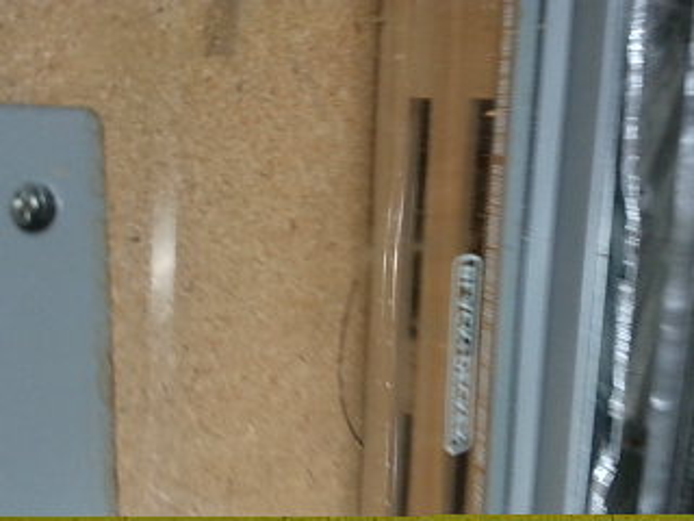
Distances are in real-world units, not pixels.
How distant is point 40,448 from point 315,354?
149 millimetres

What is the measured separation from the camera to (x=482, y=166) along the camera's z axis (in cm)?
22.9

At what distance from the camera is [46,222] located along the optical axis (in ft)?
0.313

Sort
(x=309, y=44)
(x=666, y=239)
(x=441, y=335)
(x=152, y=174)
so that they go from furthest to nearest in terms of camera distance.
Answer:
(x=666, y=239) > (x=441, y=335) > (x=309, y=44) > (x=152, y=174)

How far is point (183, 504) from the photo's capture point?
206 mm

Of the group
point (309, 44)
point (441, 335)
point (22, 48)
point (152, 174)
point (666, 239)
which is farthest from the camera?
point (666, 239)

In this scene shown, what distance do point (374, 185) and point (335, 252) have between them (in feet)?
0.102

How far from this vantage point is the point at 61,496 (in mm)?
101

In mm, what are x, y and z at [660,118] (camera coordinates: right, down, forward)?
(135, -62, 298)

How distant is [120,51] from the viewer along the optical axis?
168 millimetres

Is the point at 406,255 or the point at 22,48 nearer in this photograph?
the point at 22,48

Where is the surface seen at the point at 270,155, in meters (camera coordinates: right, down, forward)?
(-0.028, -0.033, 0.212)

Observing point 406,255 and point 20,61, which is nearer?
point 20,61

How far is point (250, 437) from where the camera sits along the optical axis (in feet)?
0.735

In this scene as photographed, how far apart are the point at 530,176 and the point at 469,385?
0.220ft

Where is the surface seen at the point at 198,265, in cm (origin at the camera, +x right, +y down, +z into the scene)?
(-4.7, 0.2, 19.7)

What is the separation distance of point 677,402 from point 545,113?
7.44 inches

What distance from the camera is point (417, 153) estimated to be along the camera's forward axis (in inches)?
9.53

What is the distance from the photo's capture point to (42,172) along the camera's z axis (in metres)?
0.094

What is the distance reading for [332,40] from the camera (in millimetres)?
227

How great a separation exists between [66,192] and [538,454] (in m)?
0.187

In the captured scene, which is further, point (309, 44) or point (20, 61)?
point (309, 44)

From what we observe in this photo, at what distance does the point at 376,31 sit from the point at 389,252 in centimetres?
8.2
